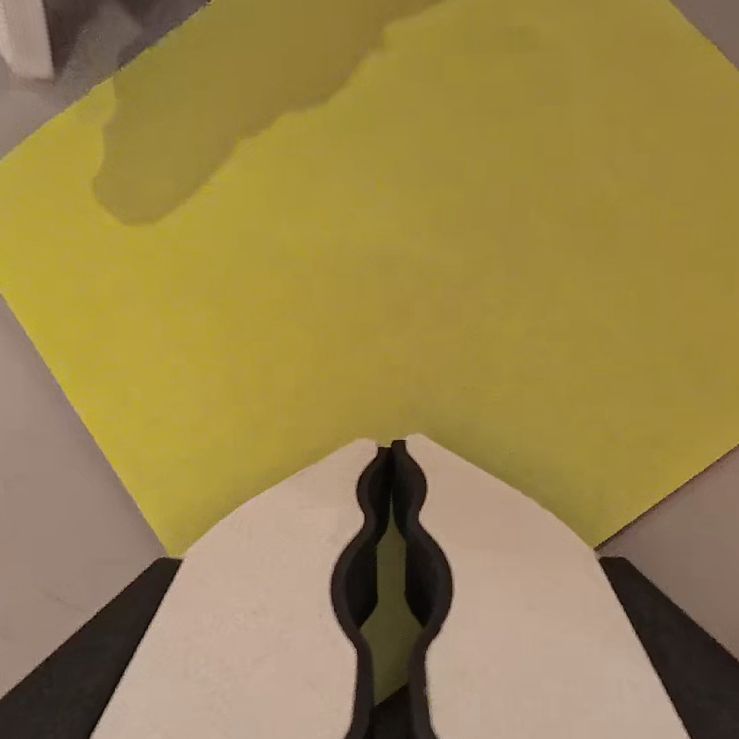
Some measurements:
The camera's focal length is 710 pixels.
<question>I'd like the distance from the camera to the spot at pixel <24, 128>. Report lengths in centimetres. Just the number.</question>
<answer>19.1</answer>
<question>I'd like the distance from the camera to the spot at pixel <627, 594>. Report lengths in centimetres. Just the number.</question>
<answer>8.4</answer>
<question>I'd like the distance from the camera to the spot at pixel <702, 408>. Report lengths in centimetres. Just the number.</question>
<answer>13.5</answer>
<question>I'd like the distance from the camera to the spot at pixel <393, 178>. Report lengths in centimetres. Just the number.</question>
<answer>16.5</answer>
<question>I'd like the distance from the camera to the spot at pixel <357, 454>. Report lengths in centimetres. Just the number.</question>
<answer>11.8</answer>
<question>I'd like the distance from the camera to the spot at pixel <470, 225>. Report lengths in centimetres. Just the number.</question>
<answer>15.8</answer>
